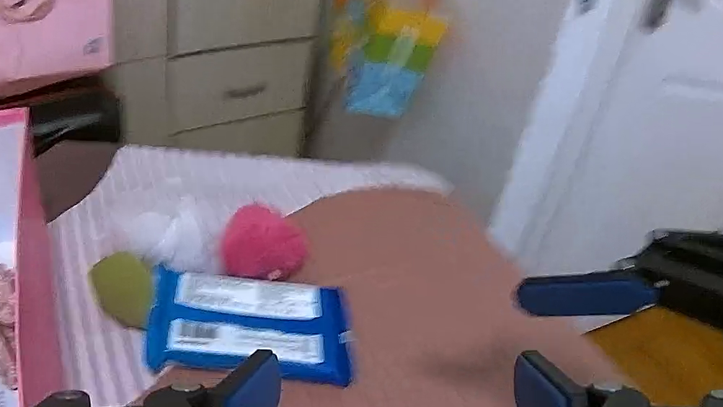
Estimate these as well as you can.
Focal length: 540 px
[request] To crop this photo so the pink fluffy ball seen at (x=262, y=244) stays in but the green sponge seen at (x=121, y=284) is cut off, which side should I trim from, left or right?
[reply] left
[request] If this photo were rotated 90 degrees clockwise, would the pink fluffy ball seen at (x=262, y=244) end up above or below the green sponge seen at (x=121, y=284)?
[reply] below
